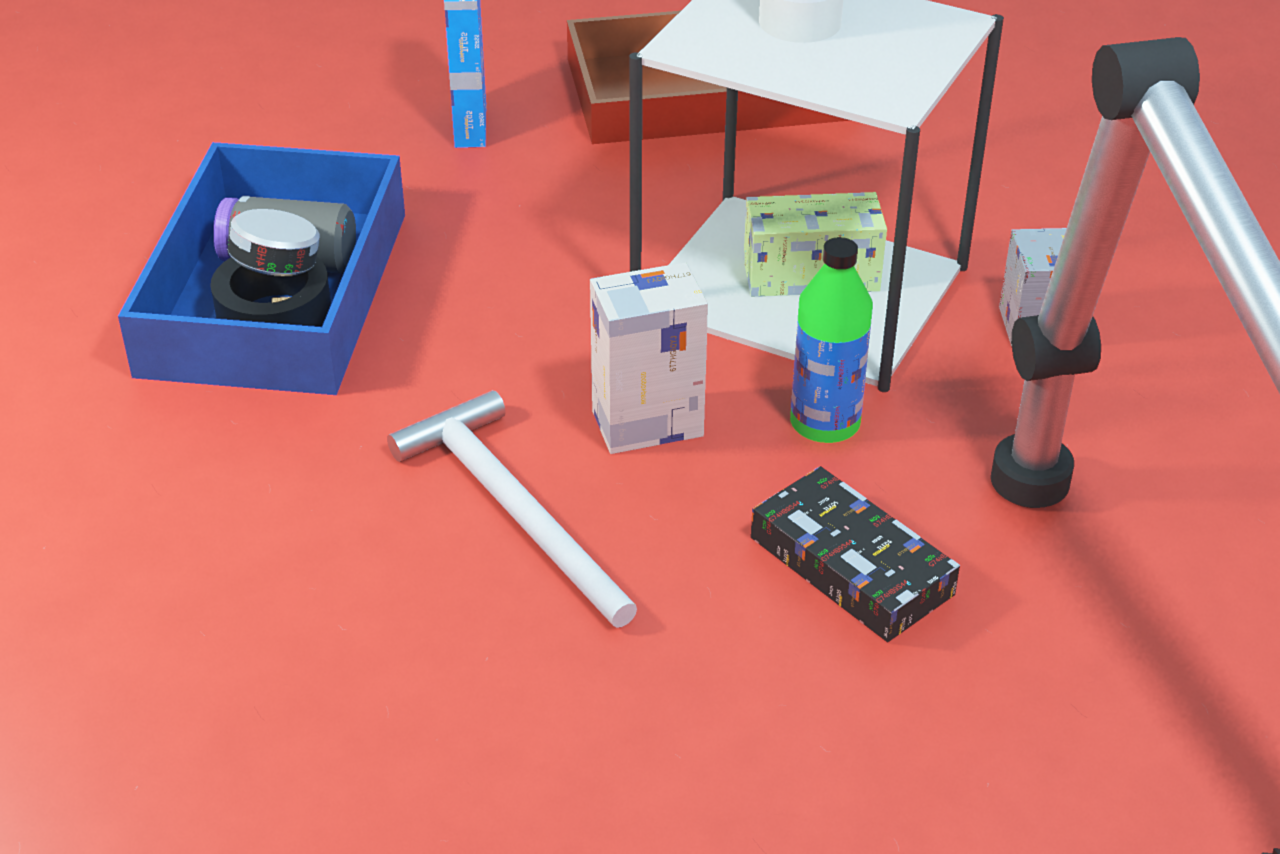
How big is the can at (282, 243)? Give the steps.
Physical size ≈ 8.3 cm
Endpoints: (229, 235), (317, 249)
Size in the image = sqrt((317 - 229)^2 + (249 - 235)^2) = 89 px
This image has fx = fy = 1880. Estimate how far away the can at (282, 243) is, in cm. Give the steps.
Distance = focal length * physical size / size in the image = 1880 * 8.3 / 89 = 175.3 cm
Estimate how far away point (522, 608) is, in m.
1.574
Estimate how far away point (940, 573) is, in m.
1.554
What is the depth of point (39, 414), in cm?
175.9
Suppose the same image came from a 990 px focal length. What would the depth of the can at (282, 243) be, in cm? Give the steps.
Distance = focal length * physical size / size in the image = 990 * 8.3 / 89 = 92.3 cm
